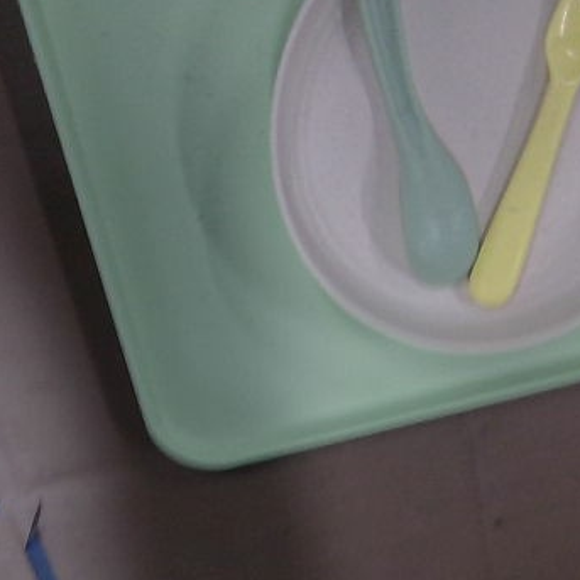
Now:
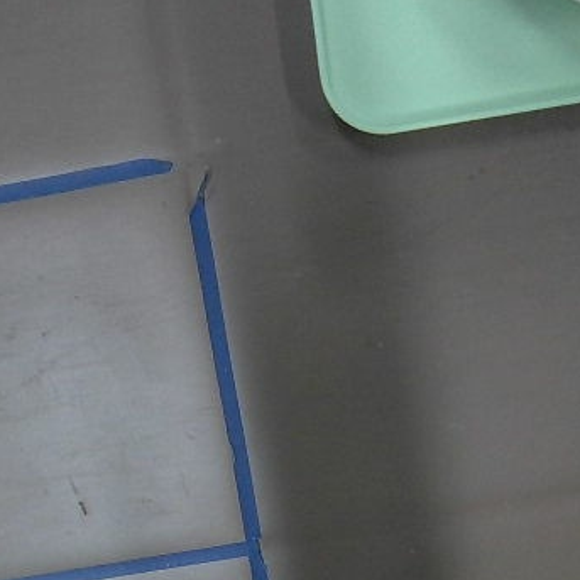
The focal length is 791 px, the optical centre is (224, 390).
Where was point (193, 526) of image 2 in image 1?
out of view
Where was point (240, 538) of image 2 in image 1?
out of view
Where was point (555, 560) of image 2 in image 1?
out of view
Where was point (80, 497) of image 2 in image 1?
out of view
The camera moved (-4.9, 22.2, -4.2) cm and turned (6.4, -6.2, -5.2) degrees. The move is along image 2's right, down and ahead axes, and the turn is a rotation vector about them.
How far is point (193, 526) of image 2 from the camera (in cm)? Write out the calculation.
In image 1: out of view, so can't triangulate
Depth: about 50.1 cm
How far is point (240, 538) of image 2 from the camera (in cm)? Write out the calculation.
In image 1: out of view, so can't triangulate
Depth: about 50.3 cm
